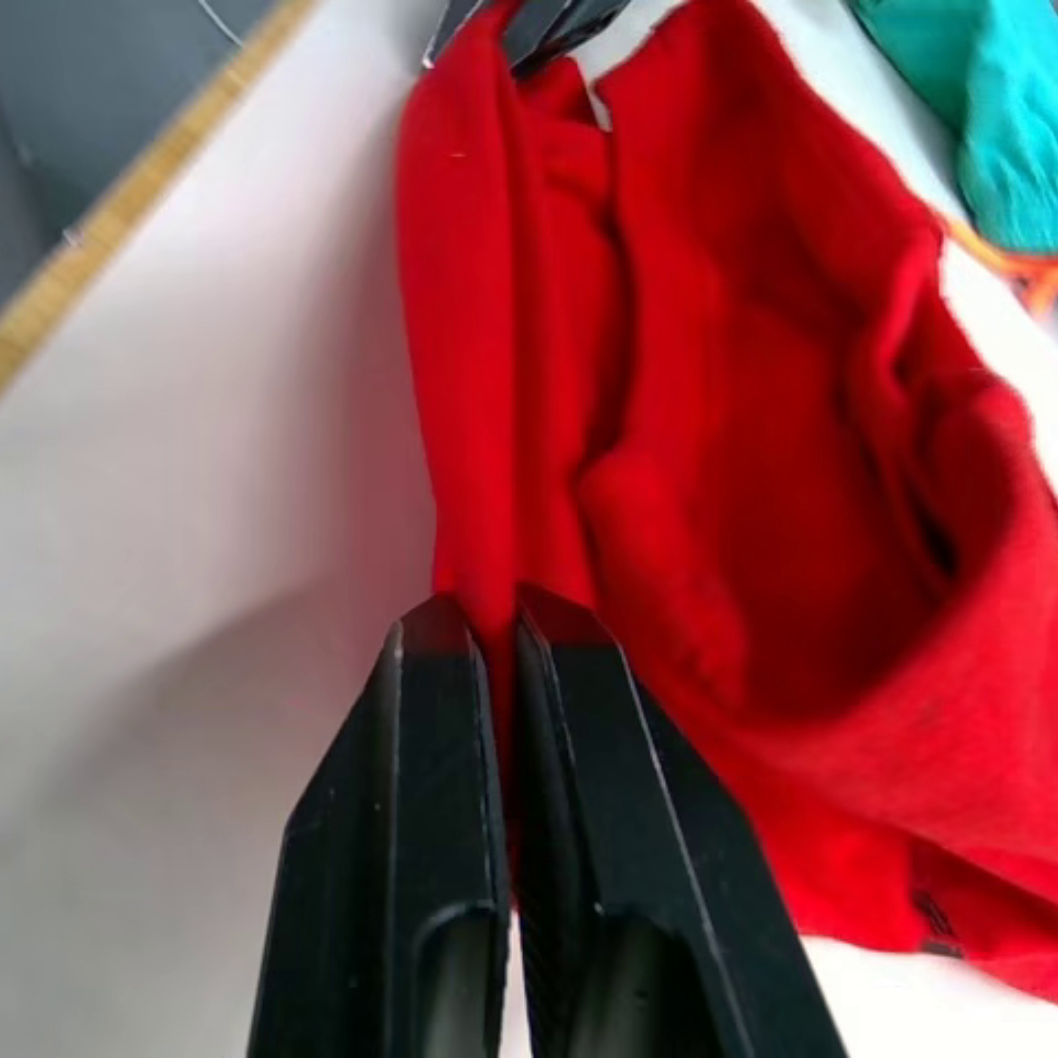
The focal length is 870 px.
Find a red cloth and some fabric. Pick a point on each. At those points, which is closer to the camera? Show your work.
Red cloth: pixel (713, 413), depth ≈ 17.2 cm
Fabric: pixel (1050, 181), depth ≈ 35.6 cm
Compare the depths: 17.2 < 35.6
Answer: red cloth
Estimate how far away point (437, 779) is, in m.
0.064
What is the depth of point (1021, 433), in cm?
15.2
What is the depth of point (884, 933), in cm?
15.0
